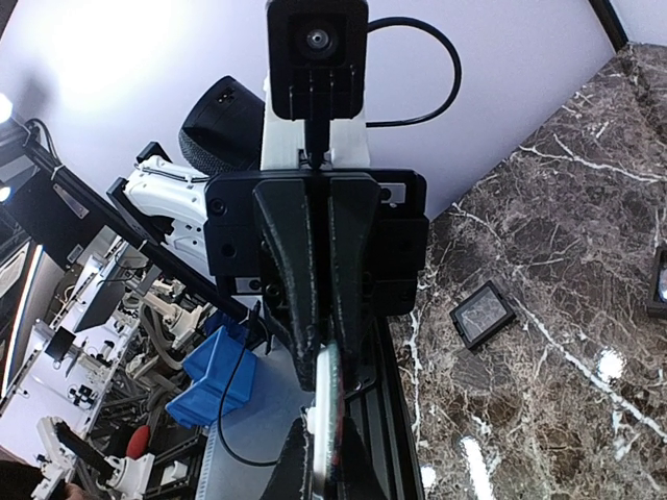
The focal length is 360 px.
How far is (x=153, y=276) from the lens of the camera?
34.22 inches

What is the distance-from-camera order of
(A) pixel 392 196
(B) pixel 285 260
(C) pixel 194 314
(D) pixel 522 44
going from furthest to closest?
(C) pixel 194 314, (D) pixel 522 44, (A) pixel 392 196, (B) pixel 285 260

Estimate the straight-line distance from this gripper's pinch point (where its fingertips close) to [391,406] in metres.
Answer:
0.374

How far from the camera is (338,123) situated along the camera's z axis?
153 millimetres

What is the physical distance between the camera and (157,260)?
2.302 feet

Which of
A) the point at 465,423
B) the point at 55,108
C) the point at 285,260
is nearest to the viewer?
the point at 285,260

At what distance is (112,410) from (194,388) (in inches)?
125.67

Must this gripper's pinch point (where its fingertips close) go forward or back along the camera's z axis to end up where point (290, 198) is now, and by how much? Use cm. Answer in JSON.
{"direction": "forward", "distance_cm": 3.4}

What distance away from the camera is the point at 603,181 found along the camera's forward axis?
14.08 inches

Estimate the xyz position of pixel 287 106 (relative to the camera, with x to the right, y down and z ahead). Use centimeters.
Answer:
(-1.4, -5.5, 12.8)

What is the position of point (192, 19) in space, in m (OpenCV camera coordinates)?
(-0.217, -0.380, 0.475)

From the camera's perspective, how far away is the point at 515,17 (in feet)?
1.510

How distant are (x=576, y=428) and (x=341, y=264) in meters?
0.295

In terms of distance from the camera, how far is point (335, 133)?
0.155 metres

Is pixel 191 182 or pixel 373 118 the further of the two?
pixel 373 118

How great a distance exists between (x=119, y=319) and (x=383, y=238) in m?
4.050

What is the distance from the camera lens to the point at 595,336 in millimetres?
271

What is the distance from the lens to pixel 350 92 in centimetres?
12.4

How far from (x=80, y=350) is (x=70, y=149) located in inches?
116.94

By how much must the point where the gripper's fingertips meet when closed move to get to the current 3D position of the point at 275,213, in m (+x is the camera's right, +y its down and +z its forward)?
(-0.017, -0.065, 0.030)

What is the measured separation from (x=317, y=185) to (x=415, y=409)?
0.353m

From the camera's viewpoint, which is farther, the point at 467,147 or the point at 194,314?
the point at 194,314

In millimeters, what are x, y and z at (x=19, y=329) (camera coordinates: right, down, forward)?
(-3878, 1006, 3311)

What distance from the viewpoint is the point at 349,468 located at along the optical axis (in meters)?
0.066

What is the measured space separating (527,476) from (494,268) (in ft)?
0.890

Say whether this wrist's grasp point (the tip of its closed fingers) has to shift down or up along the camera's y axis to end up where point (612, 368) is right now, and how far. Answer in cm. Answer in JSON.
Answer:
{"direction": "down", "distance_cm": 5.5}
